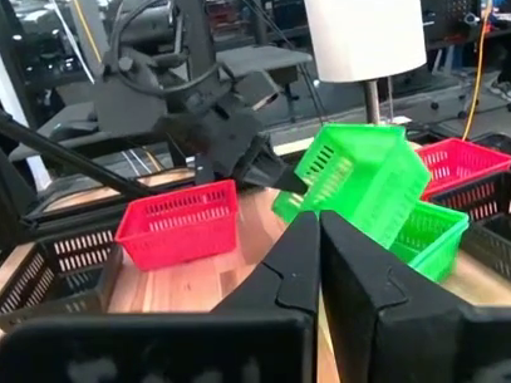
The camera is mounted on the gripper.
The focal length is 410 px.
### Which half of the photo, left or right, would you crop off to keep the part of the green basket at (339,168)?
left

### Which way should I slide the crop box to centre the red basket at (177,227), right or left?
left

